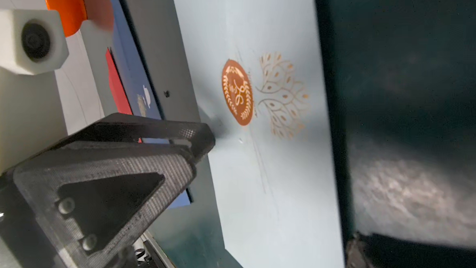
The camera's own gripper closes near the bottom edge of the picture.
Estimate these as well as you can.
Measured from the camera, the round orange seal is 134 millimeters away.
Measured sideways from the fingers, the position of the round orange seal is 1 millimeter left.
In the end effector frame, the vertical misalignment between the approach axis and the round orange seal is 36 millimeters up.
